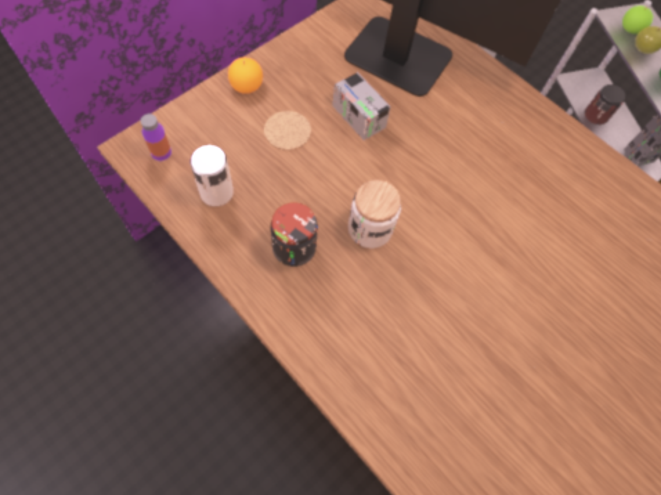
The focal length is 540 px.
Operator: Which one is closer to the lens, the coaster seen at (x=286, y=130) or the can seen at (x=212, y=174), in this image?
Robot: can
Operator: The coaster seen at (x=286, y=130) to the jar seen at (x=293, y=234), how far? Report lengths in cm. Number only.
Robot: 32
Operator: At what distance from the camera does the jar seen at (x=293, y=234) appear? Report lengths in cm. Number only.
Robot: 93
